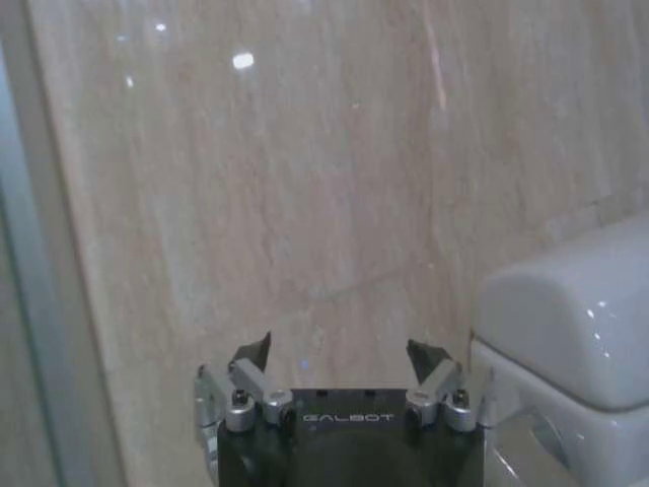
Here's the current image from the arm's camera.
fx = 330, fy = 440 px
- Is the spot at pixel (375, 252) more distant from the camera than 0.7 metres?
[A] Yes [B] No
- [B]
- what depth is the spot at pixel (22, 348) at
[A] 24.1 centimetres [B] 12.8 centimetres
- [A]
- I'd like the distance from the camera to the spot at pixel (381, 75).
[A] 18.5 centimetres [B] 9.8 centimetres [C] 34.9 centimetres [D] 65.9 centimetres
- [C]
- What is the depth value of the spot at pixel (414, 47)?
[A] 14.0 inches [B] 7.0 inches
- [A]
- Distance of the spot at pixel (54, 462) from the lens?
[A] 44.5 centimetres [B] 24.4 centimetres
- [B]
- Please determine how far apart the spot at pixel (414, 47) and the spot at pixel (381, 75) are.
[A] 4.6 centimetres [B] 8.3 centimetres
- [A]
